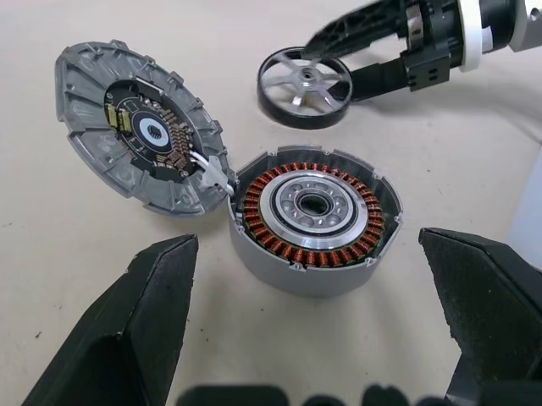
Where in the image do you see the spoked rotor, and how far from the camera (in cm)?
(305, 85), 24.7 cm

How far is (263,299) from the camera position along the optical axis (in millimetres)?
160

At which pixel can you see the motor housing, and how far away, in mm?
(315, 216), 160 mm

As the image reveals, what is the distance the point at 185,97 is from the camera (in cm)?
16.3

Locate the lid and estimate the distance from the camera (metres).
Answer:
(140,139), 0.130 metres

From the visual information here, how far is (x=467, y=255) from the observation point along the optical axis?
8.1 centimetres

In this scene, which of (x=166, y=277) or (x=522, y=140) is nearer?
(x=166, y=277)

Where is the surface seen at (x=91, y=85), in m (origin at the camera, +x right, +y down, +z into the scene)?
(-0.064, -0.042, 0.117)

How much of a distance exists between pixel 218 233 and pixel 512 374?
14.1 cm

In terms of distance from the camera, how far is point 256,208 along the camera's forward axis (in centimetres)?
16.0

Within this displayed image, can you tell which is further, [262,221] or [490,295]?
[262,221]

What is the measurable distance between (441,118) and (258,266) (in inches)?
8.66

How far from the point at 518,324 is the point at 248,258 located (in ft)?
0.368

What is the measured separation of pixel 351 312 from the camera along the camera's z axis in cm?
16.2

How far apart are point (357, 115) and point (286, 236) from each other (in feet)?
0.533

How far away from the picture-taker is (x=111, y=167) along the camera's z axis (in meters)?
0.108

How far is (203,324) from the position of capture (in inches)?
5.84

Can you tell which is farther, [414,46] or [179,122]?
[414,46]

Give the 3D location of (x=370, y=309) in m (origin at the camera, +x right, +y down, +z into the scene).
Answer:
(0.049, 0.051, 0.164)

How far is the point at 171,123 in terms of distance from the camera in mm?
151
